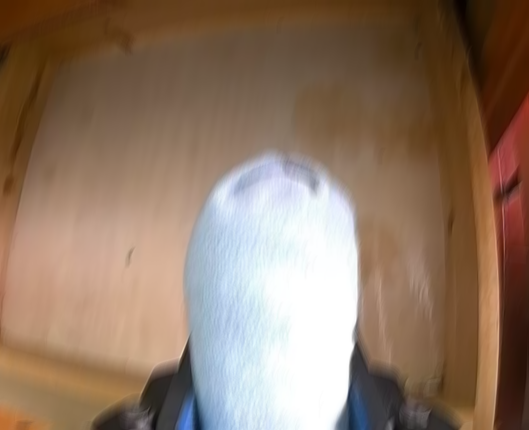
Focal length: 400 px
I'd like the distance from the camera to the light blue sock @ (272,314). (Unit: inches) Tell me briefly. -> Maybe 3.2 inches.
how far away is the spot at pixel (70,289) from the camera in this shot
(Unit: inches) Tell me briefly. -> Close to 10.6 inches.
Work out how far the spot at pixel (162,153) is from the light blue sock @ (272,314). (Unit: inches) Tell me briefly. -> Somewhere around 8.9 inches.
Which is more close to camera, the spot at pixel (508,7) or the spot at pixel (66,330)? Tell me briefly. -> The spot at pixel (508,7).
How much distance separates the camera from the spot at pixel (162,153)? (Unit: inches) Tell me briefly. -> Close to 11.2 inches.
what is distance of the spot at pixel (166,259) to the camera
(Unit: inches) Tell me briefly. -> About 10.1 inches from the camera.
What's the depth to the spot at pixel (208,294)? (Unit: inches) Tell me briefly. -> I'd say 3.4 inches.
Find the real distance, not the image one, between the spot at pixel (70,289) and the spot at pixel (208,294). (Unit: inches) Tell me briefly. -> About 9.0 inches apart.
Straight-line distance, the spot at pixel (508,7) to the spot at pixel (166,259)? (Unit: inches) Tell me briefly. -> About 9.7 inches, straight-line.
